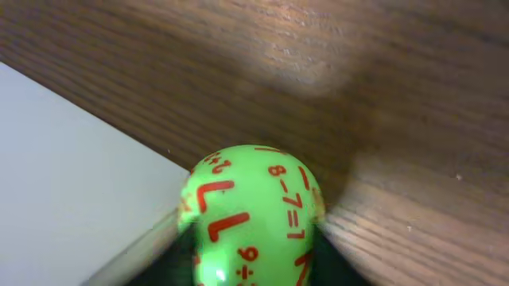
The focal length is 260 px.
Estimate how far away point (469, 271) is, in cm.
11.5
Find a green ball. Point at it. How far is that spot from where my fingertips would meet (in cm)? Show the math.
Where the fingertips would meet: at (251, 236), depth ≈ 9.5 cm
Green ball: at (254, 214), depth ≈ 8.0 cm
Forward = object depth - fingertip depth = 8.0 - 9.5 = -1.5 cm
Right of the fingertips ≈ 0.1 cm
Down from the fingertips ≈ -1.2 cm
Total distance = √(forward² + right² + down²) = √((-1.5)² + 0.1² + (-1.2)²) = 1.9 cm
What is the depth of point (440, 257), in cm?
11.7
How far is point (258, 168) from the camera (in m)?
0.09
